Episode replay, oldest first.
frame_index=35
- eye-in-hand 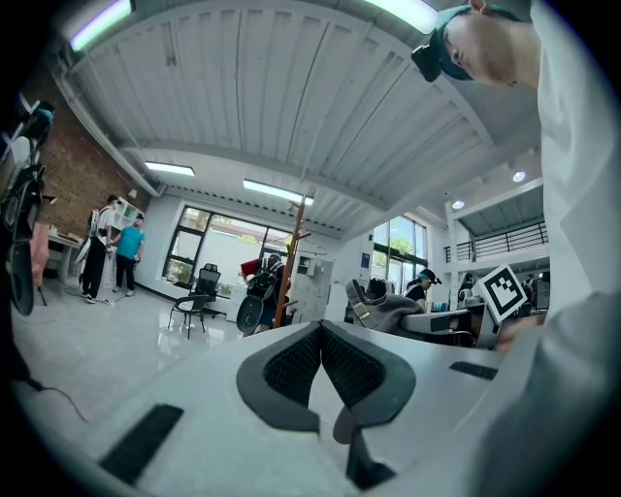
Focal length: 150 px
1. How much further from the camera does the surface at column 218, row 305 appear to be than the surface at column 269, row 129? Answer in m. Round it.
1.4 m
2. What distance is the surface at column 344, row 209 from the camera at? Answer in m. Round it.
3.3 m
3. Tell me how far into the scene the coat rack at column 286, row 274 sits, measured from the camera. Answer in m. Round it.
0.8 m
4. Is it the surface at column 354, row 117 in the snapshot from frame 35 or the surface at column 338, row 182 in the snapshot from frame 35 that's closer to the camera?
the surface at column 354, row 117 in the snapshot from frame 35
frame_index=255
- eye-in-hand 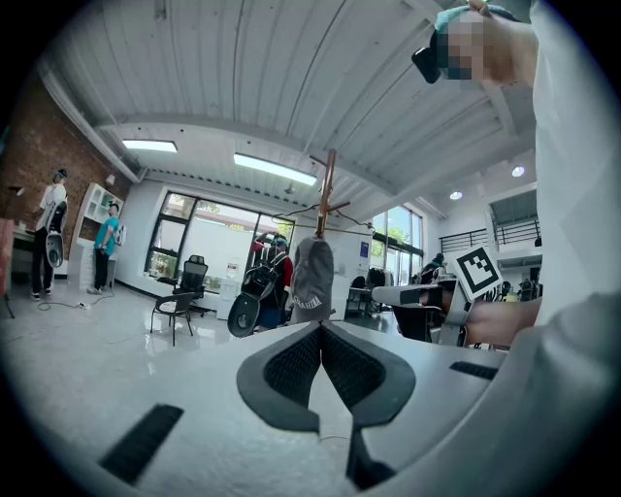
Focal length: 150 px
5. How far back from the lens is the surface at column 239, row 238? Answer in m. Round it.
3.3 m
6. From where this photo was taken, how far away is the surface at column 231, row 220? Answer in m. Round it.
3.3 m
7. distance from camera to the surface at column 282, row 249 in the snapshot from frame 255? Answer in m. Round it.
1.7 m
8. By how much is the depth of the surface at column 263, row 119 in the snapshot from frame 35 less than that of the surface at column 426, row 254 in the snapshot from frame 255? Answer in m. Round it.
4.3 m
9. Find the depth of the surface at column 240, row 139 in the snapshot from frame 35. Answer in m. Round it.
1.7 m
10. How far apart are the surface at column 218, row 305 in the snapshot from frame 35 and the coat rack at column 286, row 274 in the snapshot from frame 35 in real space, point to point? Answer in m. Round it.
3.2 m
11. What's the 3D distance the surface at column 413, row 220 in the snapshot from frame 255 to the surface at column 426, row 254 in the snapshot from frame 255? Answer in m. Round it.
1.7 m
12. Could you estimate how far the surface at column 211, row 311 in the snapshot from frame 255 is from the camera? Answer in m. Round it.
2.6 m
